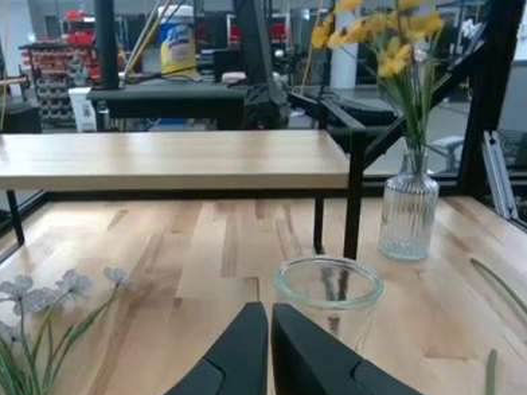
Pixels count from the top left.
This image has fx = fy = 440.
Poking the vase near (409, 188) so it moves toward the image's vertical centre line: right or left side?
right
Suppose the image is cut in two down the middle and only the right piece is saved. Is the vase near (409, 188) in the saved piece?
yes
